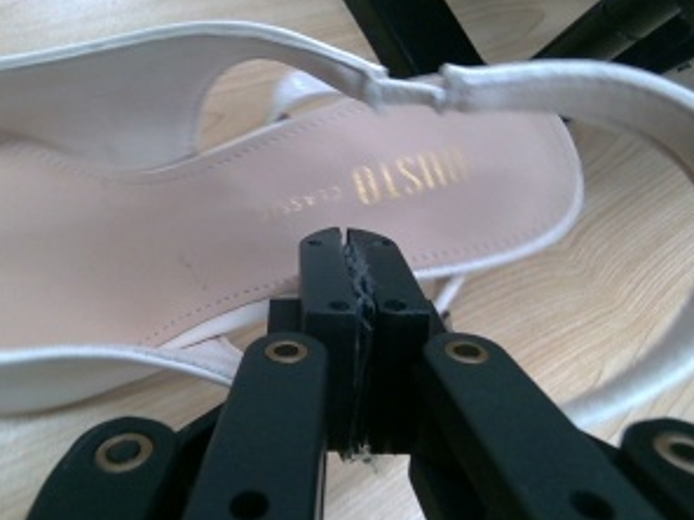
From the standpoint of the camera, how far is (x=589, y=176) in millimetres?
253

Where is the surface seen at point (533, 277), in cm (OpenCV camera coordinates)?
(7.6, 0.7, 21.8)

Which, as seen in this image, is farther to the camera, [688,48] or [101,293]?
[688,48]

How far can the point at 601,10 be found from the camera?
6.08 inches

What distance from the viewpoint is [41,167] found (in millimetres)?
138

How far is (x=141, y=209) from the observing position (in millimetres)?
149

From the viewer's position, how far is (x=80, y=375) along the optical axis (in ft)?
0.373

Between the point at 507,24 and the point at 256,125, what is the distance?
0.152 m

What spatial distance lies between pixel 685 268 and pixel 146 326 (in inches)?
10.01

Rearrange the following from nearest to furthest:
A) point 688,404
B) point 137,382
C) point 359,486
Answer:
point 137,382, point 359,486, point 688,404

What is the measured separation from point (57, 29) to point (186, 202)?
7.3 cm

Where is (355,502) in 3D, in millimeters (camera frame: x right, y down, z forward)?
(2, 75, 157)

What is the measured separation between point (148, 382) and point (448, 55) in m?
0.172

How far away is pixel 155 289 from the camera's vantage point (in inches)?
5.53

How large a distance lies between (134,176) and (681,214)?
0.868 ft

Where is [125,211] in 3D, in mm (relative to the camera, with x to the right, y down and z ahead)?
(-66, -14, 146)

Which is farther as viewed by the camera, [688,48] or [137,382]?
[688,48]

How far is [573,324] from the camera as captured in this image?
220 millimetres

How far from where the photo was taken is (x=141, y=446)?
58 millimetres

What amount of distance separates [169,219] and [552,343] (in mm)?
155

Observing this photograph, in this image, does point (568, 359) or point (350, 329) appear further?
point (568, 359)

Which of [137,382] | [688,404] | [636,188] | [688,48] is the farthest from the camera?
[688,48]

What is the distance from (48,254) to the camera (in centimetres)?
13.0
